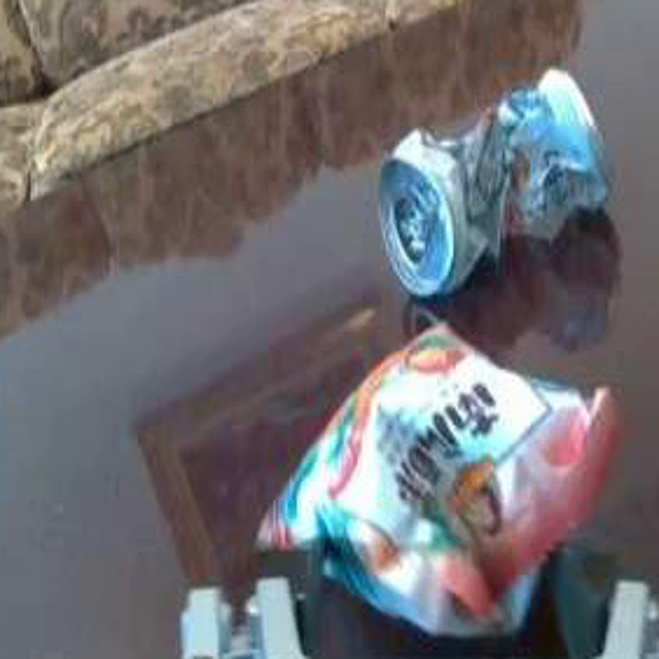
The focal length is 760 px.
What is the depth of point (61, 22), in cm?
147.9
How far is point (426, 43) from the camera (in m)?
0.732
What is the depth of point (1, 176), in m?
1.085
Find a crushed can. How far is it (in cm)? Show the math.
Pixel: (491, 178)
Endpoints: (383, 238), (598, 130)
Apparent span = sqrt((598 - 383)^2 + (238 - 130)^2) = 241 px
Real span ≈ 11.7 cm
Distance = focal length * real span / apparent span = 760 * 11.7 / 241 = 36.9 cm
